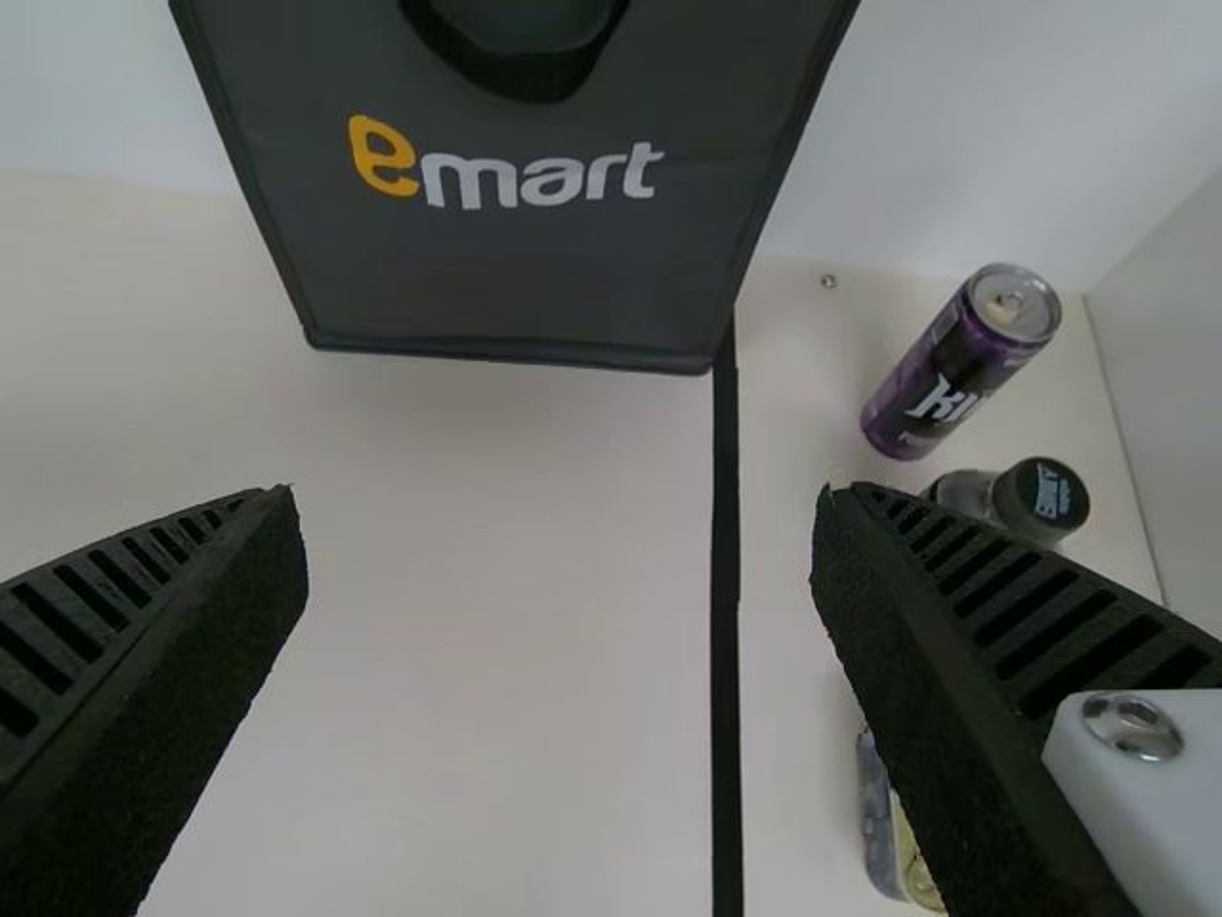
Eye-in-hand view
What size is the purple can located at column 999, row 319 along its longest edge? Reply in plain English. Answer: The estimate for the length of the purple can located at column 999, row 319 is 156 millimetres.
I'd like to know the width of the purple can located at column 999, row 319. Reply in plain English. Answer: The purple can located at column 999, row 319 measures 54 millimetres across.
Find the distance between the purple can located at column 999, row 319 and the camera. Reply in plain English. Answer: In this image, the depth of the purple can located at column 999, row 319 is roughly 415 millimetres.
